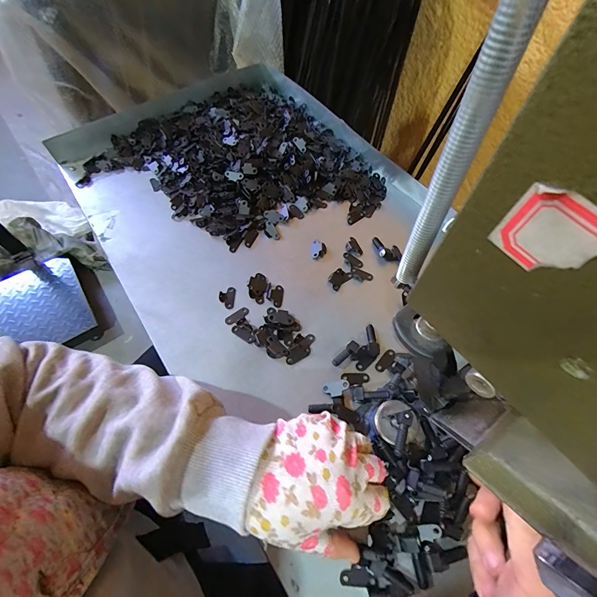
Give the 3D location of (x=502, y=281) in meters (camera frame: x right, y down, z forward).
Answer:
(0.051, -0.004, 0.082)

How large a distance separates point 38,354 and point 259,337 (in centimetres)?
19.2

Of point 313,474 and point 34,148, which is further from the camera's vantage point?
point 34,148

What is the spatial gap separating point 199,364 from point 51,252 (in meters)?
1.384

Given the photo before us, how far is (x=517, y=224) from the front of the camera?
0.071m

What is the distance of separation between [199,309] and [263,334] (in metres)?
0.086

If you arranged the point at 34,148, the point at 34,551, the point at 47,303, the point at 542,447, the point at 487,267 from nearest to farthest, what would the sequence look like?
1. the point at 487,267
2. the point at 542,447
3. the point at 34,551
4. the point at 47,303
5. the point at 34,148

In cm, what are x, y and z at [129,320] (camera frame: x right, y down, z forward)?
(-67.8, 8.8, 130.9)

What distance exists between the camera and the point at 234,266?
418 millimetres

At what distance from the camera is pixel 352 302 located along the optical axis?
383mm

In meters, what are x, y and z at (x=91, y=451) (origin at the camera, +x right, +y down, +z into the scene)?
(-0.147, 0.109, 0.233)

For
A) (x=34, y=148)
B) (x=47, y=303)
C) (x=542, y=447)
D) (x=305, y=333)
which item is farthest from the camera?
(x=34, y=148)

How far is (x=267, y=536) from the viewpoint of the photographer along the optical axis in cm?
21.6

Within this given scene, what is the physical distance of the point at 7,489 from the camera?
7.69 inches

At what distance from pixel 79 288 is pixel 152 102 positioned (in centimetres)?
96.8

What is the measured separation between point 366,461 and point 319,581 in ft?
0.373

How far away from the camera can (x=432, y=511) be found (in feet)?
0.921

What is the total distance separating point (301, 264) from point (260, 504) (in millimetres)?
270

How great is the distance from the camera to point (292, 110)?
54.0cm

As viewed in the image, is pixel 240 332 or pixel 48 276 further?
pixel 48 276

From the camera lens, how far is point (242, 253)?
0.427 meters

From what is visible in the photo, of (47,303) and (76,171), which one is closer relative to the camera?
(76,171)

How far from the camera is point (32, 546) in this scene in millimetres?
187
